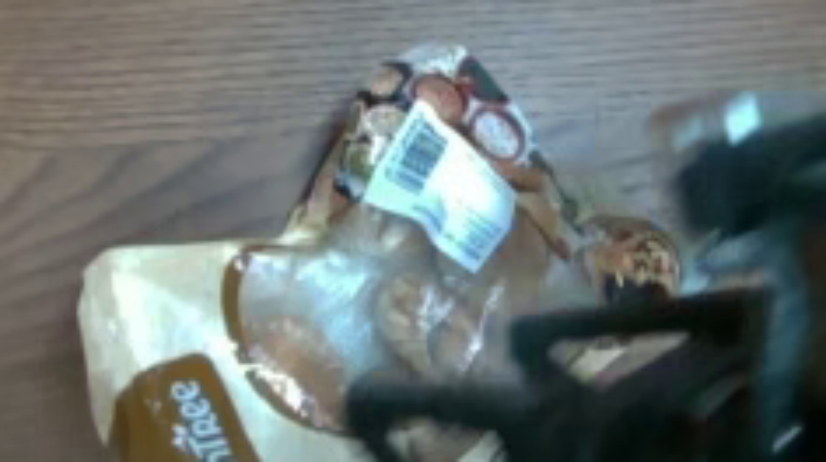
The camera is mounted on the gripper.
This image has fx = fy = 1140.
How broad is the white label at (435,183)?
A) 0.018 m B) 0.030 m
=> B) 0.030 m
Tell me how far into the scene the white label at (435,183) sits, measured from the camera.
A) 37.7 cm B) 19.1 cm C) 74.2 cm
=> A) 37.7 cm
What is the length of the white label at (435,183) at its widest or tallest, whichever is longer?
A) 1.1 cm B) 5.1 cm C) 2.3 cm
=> B) 5.1 cm
